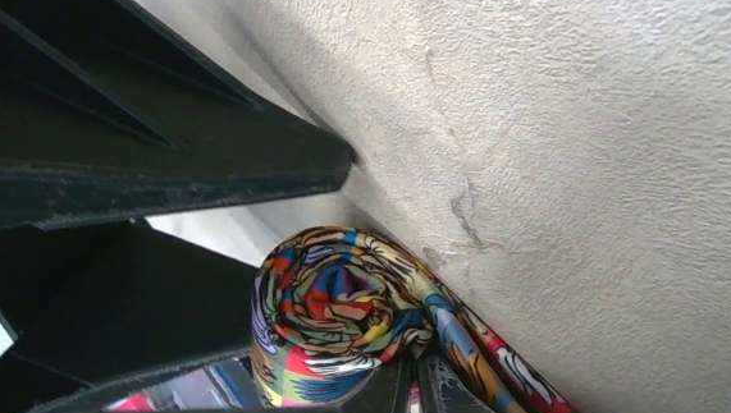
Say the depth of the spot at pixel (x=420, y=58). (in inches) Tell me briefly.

Seen from the camera, the spot at pixel (x=420, y=58) lies at a depth of 4.0 inches.

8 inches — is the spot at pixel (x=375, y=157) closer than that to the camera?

yes

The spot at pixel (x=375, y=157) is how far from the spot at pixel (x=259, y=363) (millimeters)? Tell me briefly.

distance from the spot at pixel (x=259, y=363) to the spot at pixel (x=375, y=157) is roughly 62 millimeters

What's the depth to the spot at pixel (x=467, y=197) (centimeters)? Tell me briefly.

Relative to the camera, the spot at pixel (x=467, y=197) sits at a depth of 11.0 centimeters.

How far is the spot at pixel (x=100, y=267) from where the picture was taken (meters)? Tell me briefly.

Measured from the camera, the spot at pixel (x=100, y=267) is 0.189 meters away.

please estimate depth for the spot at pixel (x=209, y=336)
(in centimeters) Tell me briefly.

Measured from the camera, the spot at pixel (x=209, y=336) is 17.4 centimeters away.

